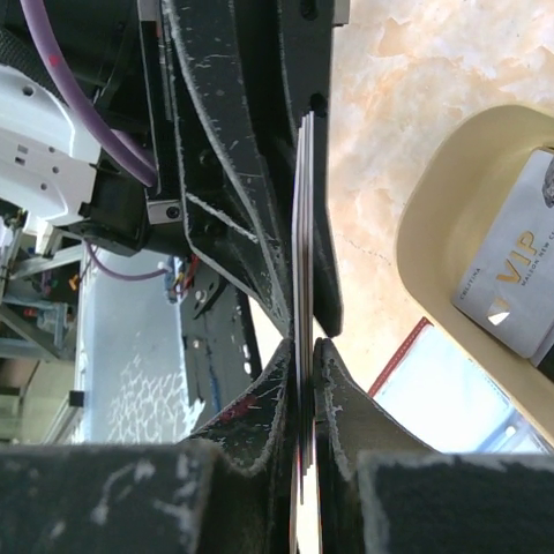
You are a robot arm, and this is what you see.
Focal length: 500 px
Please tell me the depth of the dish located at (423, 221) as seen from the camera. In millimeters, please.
259 mm.
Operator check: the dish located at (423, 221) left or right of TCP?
Right.
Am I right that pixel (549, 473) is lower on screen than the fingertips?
Yes.
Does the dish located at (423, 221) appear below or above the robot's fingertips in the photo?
Above.
